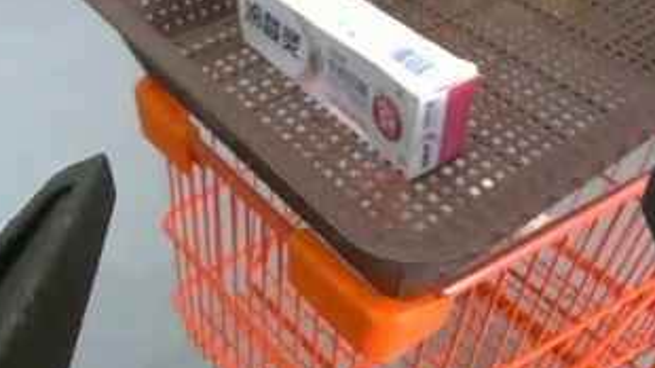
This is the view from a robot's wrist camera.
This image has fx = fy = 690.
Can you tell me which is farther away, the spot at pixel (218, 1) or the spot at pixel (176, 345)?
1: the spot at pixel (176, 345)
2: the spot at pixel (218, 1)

1

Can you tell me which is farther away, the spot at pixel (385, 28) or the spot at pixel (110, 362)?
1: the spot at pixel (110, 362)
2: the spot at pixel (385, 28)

1

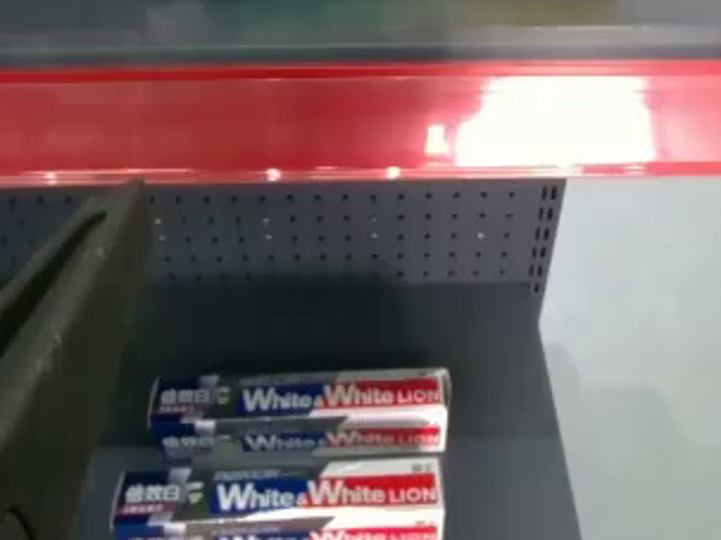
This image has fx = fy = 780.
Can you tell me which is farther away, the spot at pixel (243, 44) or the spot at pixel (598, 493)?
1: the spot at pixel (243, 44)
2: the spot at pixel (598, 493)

2

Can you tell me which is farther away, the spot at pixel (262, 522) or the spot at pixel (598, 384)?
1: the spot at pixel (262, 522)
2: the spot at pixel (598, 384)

2

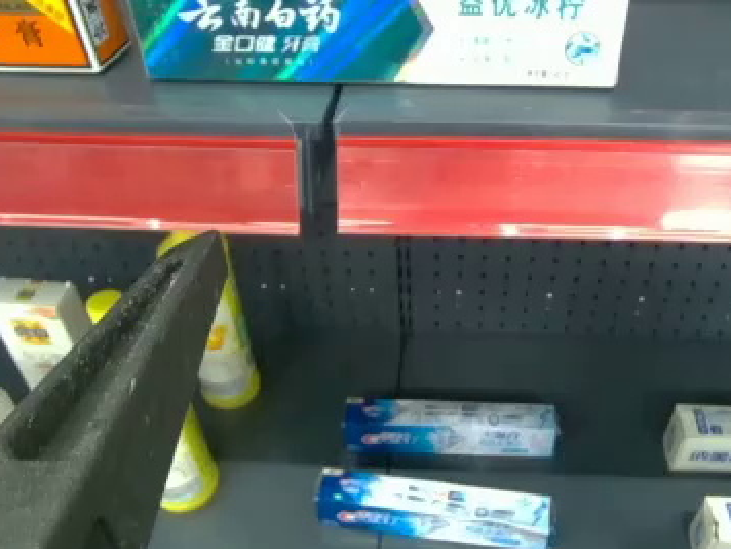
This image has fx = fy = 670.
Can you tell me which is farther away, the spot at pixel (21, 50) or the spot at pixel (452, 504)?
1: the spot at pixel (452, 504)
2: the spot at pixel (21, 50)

1

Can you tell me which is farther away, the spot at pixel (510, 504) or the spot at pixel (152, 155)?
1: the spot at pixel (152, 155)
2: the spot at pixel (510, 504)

2

